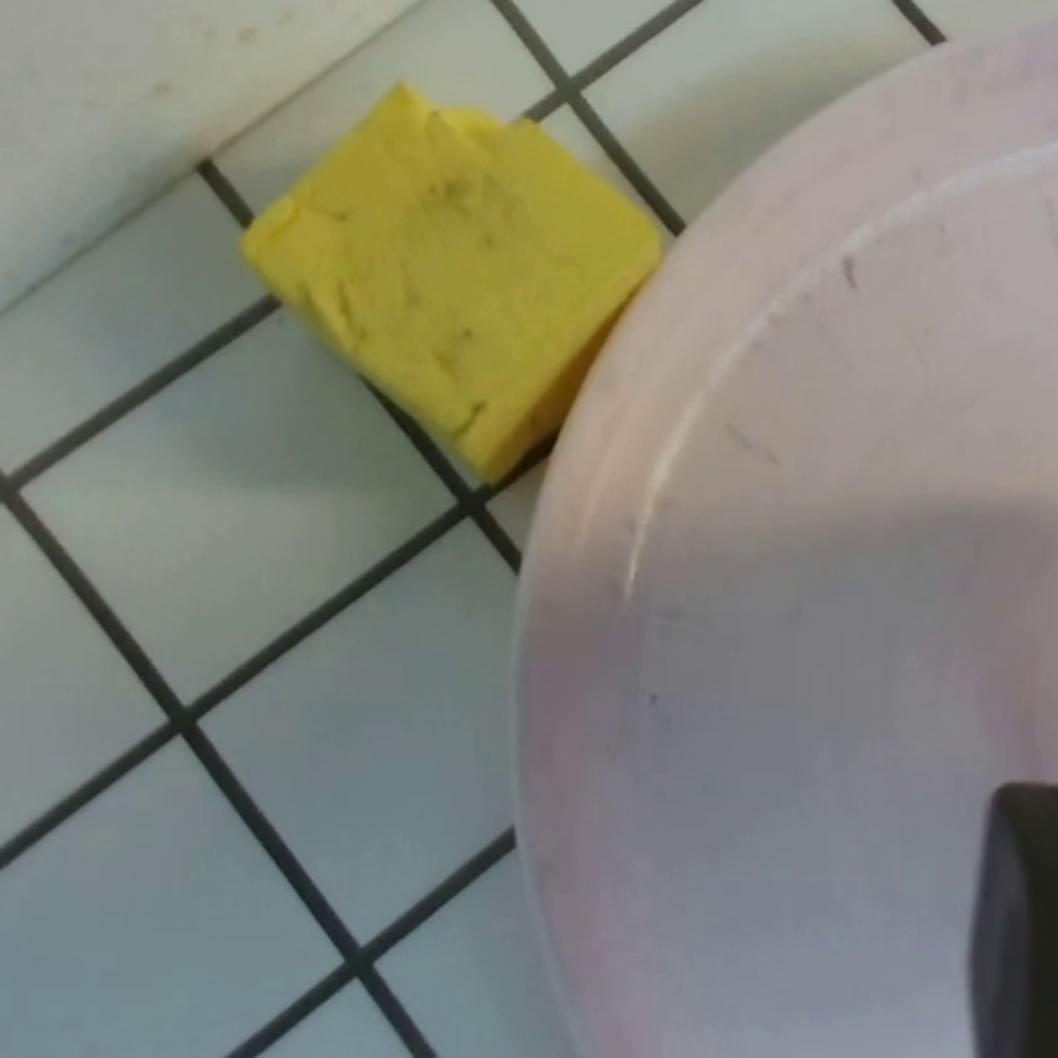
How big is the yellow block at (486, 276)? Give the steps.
Physical size ≈ 4.3 cm
Opposite edges: (340, 142), (587, 370)
Size in the image = sqrt((587 - 340)^2 + (370 - 142)^2) = 336 px
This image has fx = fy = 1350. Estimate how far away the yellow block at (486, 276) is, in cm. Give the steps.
Depth = focal length * physical size / size in the image = 1350 * 4.3 / 336 = 17.3 cm
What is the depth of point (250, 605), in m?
0.194
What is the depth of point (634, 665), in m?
0.180
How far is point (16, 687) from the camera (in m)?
0.191
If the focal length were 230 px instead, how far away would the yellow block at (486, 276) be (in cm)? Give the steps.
Depth = focal length * physical size / size in the image = 230 * 4.3 / 336 = 2.9 cm
